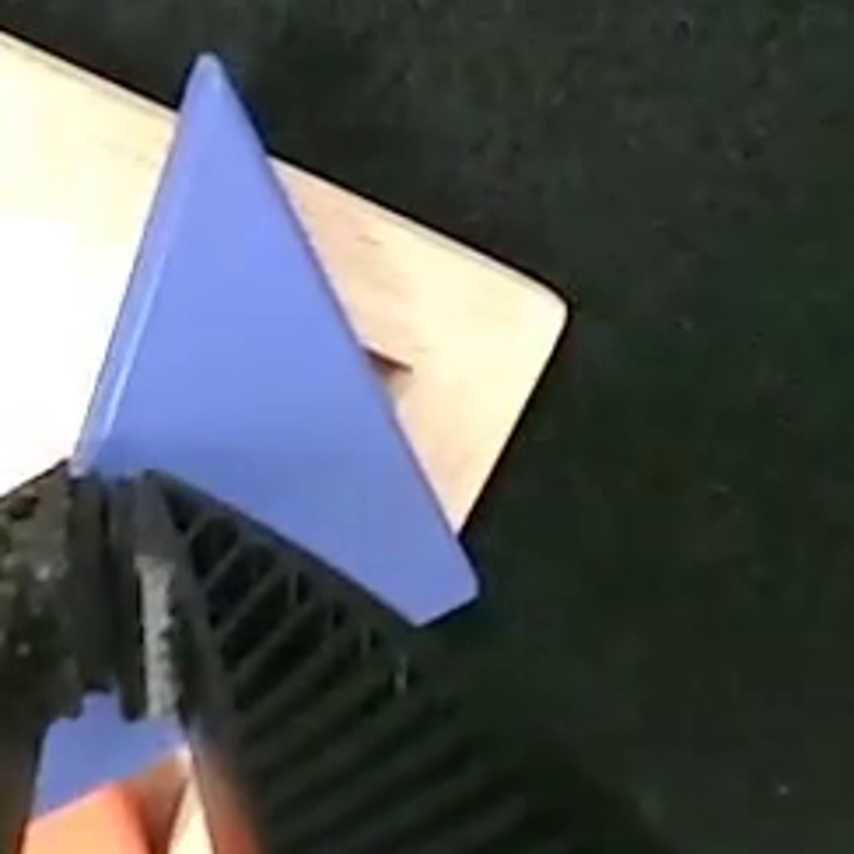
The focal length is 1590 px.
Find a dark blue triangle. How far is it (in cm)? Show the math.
Location: (264, 383)
Edge pixels: (75, 460), (345, 326)
Size in pixels = √((345 − 75)² + (460 − 326)²) = 301 px
Actual size ≈ 2.5 cm
Distance = focal length × actual size / size in pixels = 1590 × 2.5 / 301 = 13.2 cm
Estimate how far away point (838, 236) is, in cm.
14.0
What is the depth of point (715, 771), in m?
0.151
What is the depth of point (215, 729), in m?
0.102
